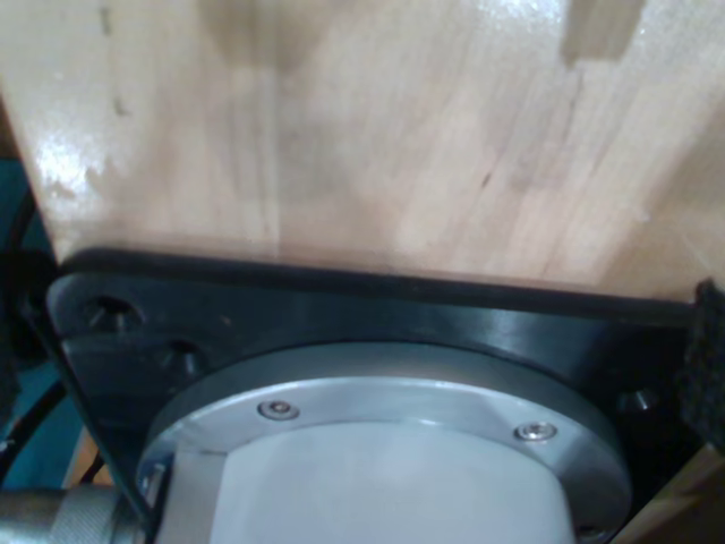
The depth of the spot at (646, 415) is 15.1 cm.
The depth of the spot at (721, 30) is 9.1 cm.
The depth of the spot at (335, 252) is 12.4 cm.
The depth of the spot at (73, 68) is 9.8 cm.
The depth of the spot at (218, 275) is 12.4 cm.
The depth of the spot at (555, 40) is 9.2 cm.
